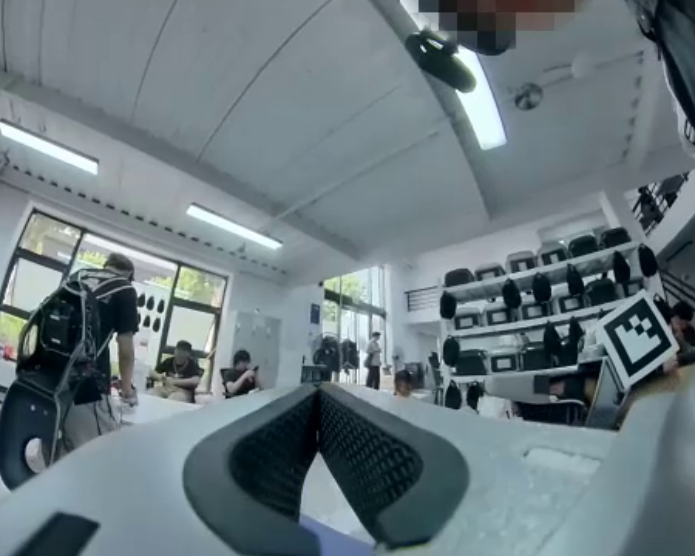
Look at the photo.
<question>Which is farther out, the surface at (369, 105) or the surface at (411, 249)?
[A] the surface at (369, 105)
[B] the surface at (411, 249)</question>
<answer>[B]</answer>
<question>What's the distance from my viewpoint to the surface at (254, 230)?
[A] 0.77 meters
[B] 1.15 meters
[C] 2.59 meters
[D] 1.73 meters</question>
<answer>[C]</answer>
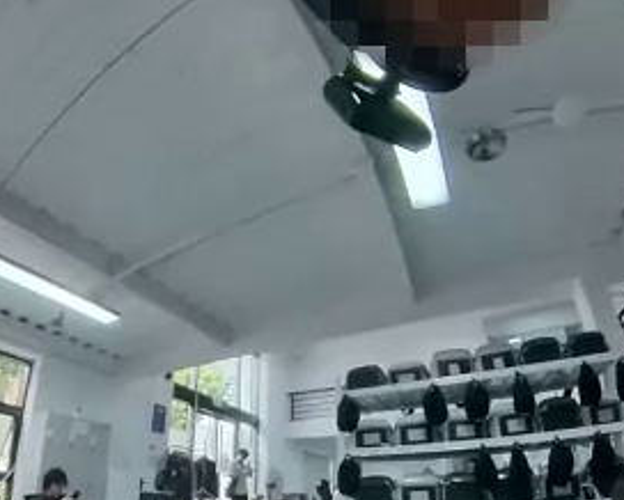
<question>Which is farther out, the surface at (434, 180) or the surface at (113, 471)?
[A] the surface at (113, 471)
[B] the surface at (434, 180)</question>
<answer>[A]</answer>
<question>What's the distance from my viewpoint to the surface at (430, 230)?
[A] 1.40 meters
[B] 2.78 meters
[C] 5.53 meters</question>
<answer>[B]</answer>
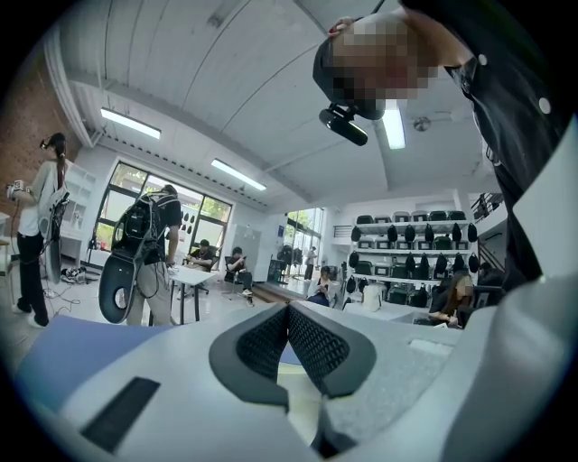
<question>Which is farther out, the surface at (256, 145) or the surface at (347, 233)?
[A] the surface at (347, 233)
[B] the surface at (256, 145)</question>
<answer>[A]</answer>
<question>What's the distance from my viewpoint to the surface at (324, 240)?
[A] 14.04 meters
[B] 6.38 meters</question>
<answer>[B]</answer>
